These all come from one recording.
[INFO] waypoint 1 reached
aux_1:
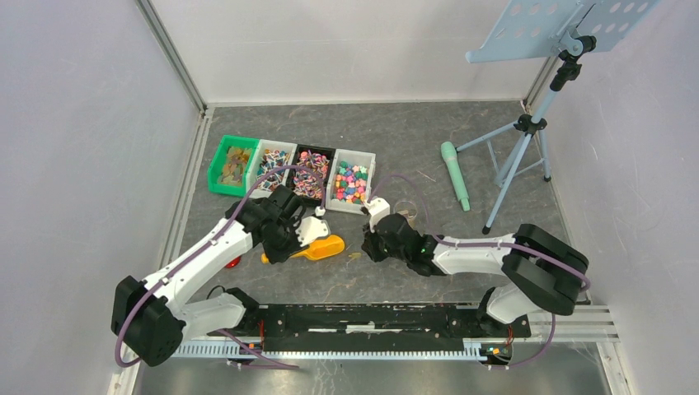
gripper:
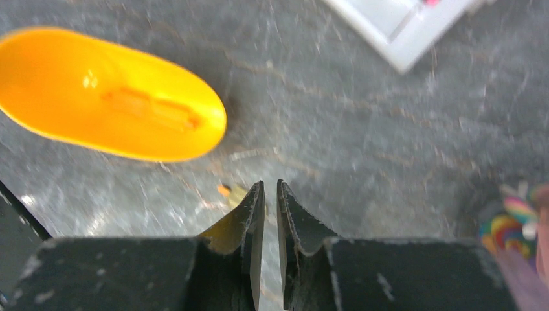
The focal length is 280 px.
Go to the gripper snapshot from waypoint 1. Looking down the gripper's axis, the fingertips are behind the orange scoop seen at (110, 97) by 5.8cm.
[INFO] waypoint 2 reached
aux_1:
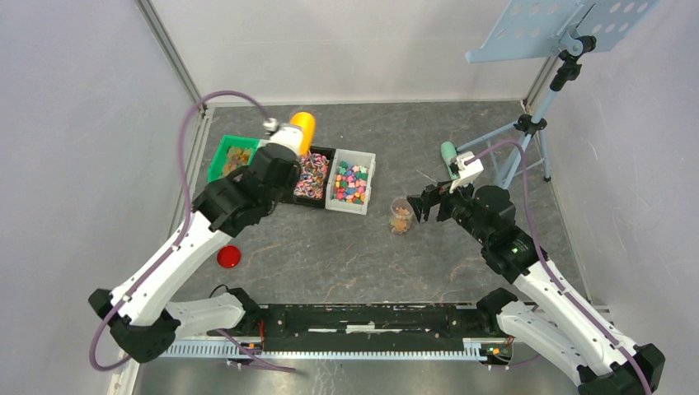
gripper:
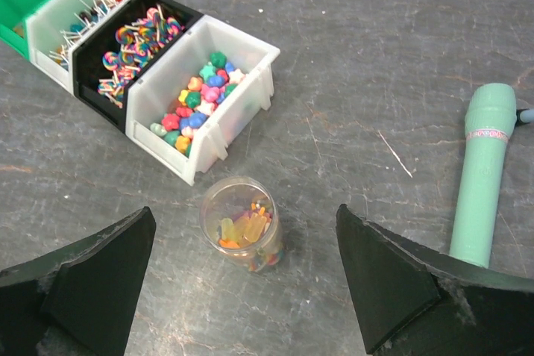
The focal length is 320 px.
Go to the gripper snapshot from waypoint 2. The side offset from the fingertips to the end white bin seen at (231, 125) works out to 1.7cm left.
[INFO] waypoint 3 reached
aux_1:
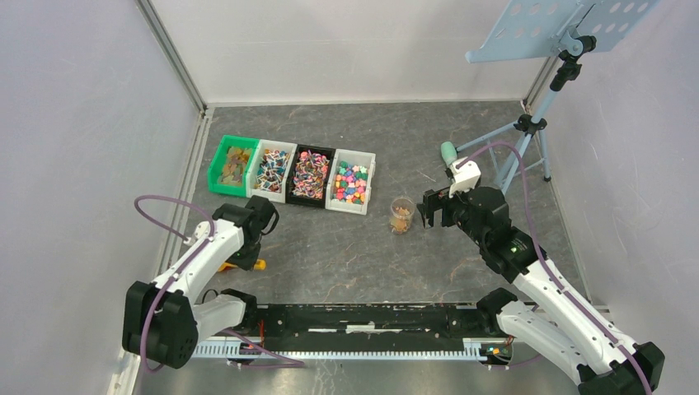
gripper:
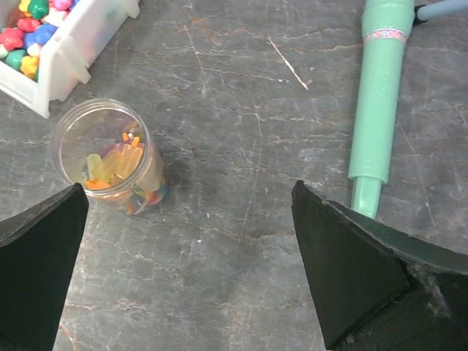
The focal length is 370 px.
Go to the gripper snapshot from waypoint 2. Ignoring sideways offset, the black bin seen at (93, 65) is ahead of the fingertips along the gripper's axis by 32.6cm.
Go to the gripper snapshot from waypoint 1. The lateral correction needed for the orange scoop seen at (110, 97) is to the left.
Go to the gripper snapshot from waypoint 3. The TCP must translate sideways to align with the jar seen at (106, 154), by 5.6cm left.
